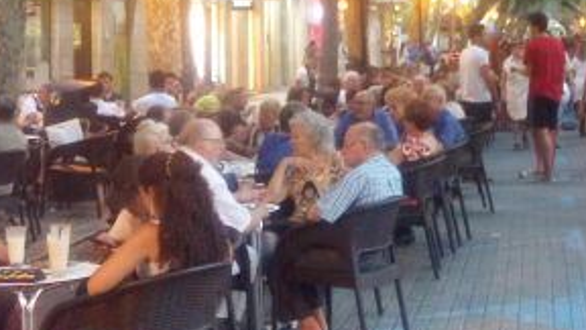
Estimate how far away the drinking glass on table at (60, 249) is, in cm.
693.0
